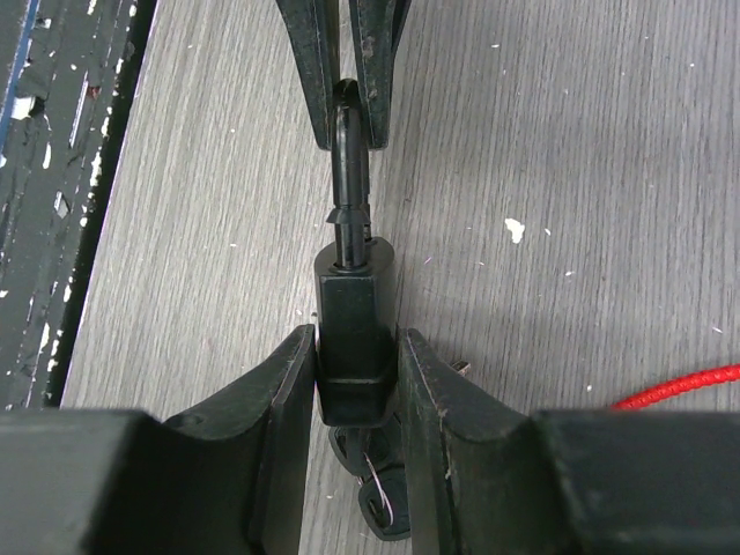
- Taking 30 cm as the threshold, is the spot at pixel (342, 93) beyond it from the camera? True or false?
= false
